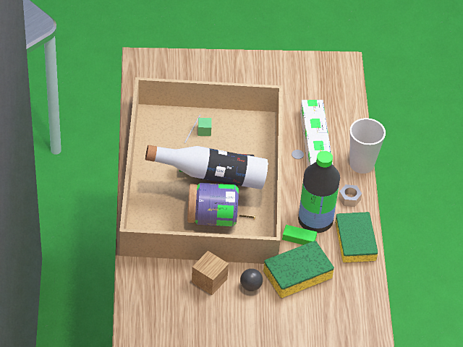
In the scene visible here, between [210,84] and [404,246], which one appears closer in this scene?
[210,84]

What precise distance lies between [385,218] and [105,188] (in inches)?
28.96

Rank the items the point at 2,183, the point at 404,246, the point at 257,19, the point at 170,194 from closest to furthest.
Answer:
the point at 2,183
the point at 170,194
the point at 404,246
the point at 257,19

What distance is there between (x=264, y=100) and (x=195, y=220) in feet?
1.144

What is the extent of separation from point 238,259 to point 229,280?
0.046 metres

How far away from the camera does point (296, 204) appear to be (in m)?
2.983

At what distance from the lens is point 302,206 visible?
2906 mm

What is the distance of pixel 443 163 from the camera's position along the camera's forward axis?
4.097 metres

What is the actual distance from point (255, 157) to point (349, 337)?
396 millimetres

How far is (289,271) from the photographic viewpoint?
111.54 inches

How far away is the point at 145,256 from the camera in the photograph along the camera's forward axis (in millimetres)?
2877

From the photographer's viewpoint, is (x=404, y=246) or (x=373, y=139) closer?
(x=373, y=139)

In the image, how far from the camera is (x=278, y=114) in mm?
3058

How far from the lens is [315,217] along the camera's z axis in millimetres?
2903

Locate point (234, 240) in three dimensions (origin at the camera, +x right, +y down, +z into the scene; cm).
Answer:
(0.5, 12.5, 283.1)

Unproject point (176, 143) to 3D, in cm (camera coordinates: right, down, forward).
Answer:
(-11.1, -6.1, 306.7)

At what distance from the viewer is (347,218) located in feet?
9.617
